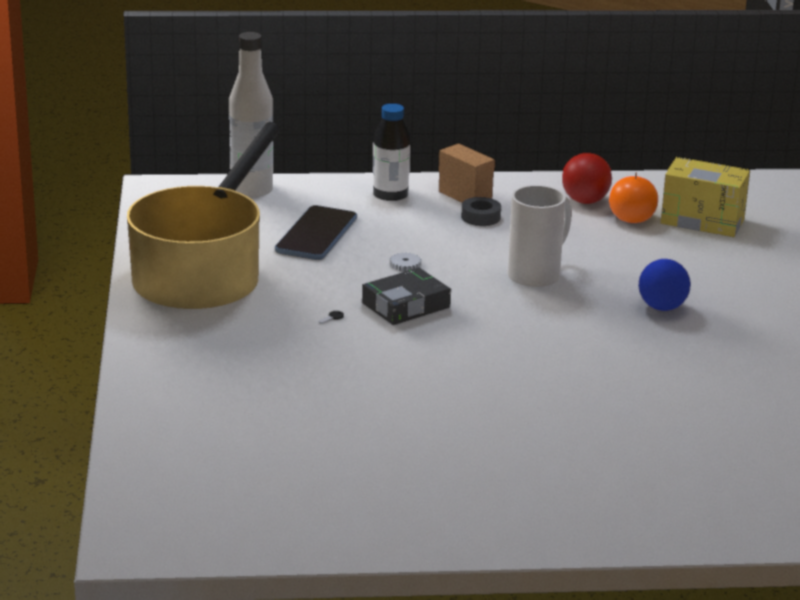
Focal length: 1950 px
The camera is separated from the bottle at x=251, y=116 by 8.9 ft.
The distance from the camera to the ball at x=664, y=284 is 8.1 ft.
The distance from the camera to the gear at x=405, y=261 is 8.5 ft.
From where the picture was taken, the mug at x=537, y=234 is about 8.3 ft away.
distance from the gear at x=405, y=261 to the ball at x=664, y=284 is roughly 1.2 ft
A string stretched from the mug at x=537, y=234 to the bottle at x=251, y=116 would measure 1.5 ft.
